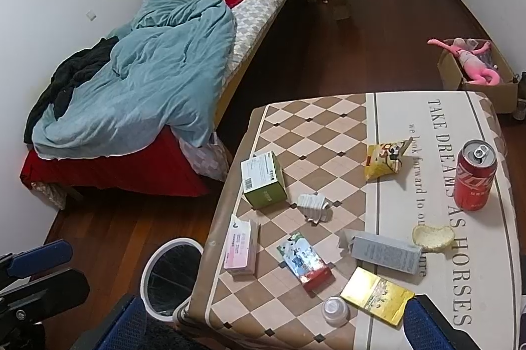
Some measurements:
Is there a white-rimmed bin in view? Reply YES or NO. YES
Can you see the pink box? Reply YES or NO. YES
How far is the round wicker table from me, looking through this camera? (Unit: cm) Not in this picture
